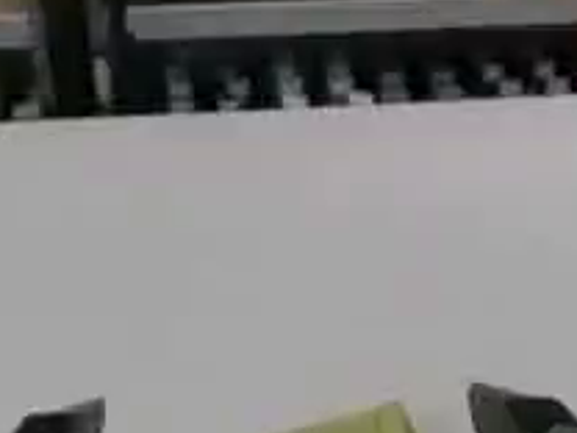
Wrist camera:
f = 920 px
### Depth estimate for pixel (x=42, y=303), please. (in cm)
42.4 centimetres.

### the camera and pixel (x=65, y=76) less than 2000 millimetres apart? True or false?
True.

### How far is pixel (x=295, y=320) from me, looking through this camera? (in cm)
41.1 centimetres.

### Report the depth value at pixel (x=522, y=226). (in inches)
19.1 inches.

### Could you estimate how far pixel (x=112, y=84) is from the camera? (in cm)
105.4 centimetres.

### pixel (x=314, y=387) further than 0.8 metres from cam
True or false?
False.

